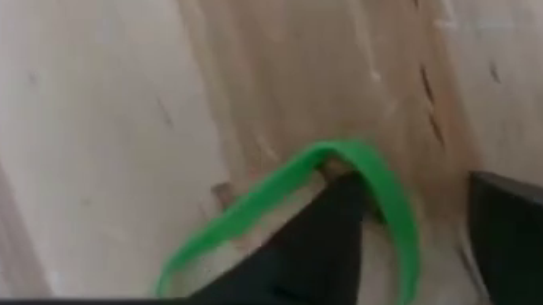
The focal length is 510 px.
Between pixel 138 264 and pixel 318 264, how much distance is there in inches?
2.64

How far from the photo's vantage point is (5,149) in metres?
0.123

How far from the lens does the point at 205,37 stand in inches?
4.24

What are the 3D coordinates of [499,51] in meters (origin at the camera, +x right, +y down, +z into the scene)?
(0.045, -0.020, 0.095)

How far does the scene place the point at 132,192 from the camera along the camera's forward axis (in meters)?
0.119

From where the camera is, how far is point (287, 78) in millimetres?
106

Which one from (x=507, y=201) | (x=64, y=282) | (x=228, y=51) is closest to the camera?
(x=507, y=201)

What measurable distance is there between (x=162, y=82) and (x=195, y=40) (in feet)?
0.038

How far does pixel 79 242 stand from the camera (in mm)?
125

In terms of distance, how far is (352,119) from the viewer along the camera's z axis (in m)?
0.105

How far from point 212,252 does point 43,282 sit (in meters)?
0.040

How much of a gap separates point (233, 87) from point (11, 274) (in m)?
0.068

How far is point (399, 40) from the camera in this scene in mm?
99

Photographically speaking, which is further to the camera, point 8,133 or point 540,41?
point 8,133

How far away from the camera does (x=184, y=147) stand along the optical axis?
114mm

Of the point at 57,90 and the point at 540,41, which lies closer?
the point at 540,41

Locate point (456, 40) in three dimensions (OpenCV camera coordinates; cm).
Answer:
(3.7, -2.2, 9.6)
